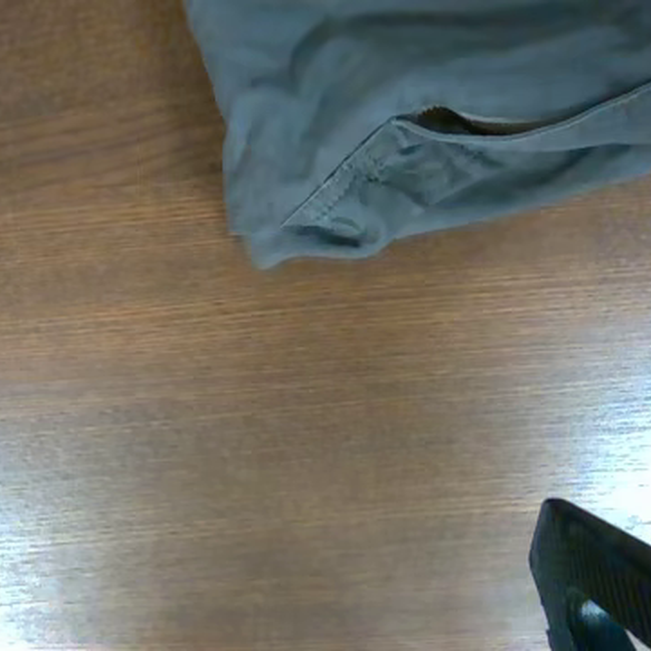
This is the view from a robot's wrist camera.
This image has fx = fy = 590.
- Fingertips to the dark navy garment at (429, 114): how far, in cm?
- roughly 16.3 centimetres
